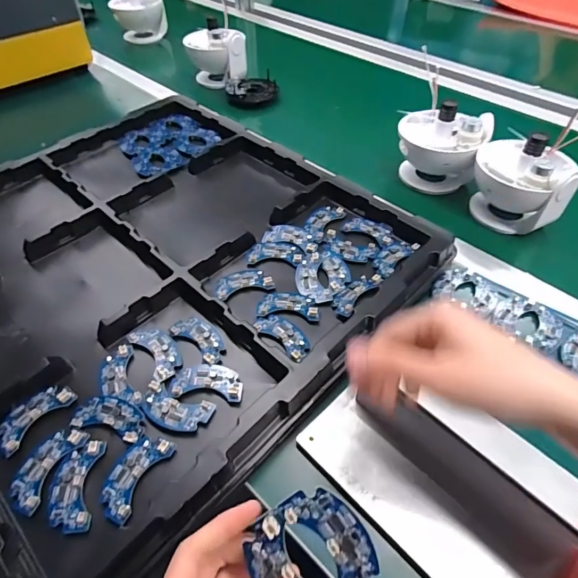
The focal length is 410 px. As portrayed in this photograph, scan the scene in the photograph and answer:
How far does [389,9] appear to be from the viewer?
1393mm

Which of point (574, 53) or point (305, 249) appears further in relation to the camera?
point (574, 53)

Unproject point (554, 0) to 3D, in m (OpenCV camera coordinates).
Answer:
(0.767, -0.833, 1.192)

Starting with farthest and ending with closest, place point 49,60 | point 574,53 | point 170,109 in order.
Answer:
point 574,53
point 49,60
point 170,109

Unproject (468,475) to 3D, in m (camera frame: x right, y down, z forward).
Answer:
(0.131, 0.137, 0.303)

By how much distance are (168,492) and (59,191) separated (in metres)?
0.454

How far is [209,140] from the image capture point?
2.106 feet

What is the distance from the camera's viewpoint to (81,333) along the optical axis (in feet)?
1.390

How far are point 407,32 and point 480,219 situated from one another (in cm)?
117.7

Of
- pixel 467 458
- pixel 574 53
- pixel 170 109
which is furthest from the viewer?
pixel 574 53

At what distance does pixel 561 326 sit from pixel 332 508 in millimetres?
344

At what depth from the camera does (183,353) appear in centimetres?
39.6

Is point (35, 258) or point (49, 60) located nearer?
point (35, 258)

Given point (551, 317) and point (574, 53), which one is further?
point (574, 53)

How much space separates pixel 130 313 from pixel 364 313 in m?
0.230

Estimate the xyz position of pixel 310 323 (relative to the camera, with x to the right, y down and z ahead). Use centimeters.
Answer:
(2.1, 3.5, 42.1)

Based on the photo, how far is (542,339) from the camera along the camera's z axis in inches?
16.54

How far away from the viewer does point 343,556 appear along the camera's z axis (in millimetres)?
224

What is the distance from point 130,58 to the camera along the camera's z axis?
1026mm

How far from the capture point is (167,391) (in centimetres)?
36.8

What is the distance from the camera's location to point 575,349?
0.412 metres

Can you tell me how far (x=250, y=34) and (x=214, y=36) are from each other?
1.690 feet

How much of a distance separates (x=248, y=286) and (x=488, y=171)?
0.331 meters
